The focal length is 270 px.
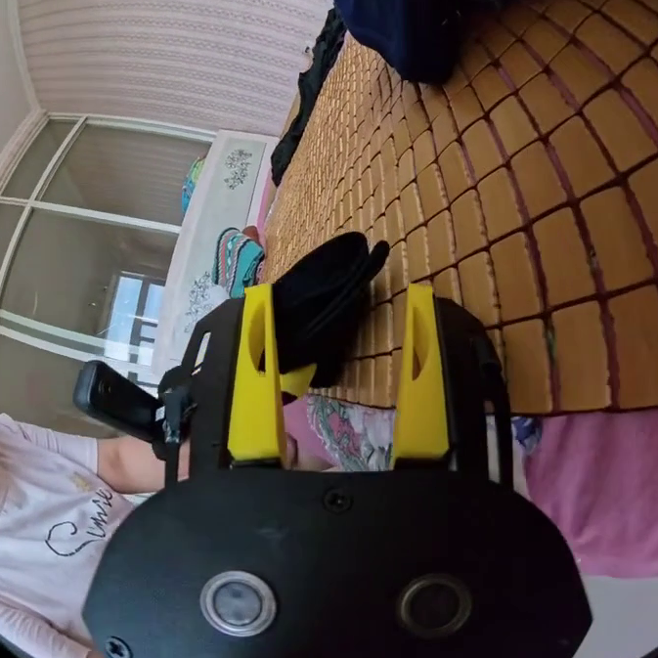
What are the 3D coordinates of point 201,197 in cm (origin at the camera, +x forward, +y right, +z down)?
(153.6, -84.9, -83.3)

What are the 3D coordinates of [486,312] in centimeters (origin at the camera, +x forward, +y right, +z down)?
(10.4, 6.7, -0.5)

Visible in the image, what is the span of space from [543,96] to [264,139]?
2.13 m

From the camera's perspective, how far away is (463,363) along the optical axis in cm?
8.0

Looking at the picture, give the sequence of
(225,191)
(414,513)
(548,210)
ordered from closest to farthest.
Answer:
(414,513) → (548,210) → (225,191)

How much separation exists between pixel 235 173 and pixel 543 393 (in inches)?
78.61

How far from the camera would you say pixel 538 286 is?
0.08m

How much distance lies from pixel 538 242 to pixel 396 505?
9.8 centimetres

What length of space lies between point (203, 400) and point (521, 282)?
0.12 metres

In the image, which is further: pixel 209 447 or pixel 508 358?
pixel 508 358

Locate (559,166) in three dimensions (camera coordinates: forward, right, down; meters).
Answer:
(0.067, 0.087, -0.057)

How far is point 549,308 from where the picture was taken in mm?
77

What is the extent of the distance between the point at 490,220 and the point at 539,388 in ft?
0.24

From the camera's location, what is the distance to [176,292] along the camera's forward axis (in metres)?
1.48

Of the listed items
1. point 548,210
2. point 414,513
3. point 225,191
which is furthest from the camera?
point 225,191

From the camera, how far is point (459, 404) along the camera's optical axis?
0.07 meters

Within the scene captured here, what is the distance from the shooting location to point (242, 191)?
1.61m

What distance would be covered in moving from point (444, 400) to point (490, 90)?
0.15m

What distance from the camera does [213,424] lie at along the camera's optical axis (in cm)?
6.9

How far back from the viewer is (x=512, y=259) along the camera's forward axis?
0.301 ft

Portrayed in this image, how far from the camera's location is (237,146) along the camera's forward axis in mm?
1604

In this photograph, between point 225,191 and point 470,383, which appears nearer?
point 470,383

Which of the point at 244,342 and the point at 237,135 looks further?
the point at 237,135
